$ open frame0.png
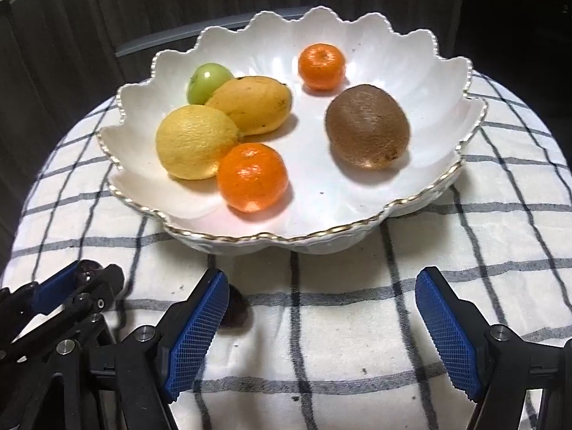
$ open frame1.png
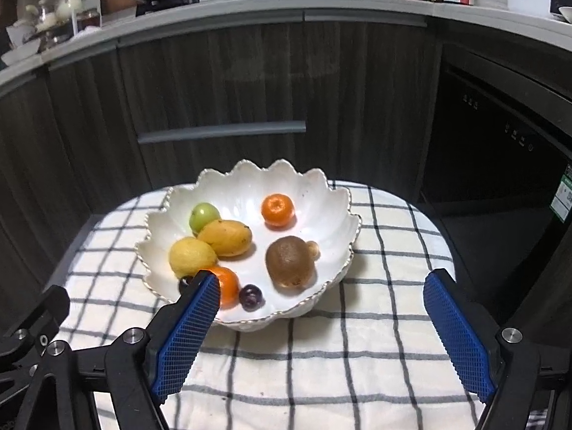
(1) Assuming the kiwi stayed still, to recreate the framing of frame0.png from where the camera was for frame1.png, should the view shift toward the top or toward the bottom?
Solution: Toward the bottom
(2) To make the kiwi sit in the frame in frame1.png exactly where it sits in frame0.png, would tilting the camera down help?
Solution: Yes
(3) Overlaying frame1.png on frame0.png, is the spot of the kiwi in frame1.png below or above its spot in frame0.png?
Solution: Below
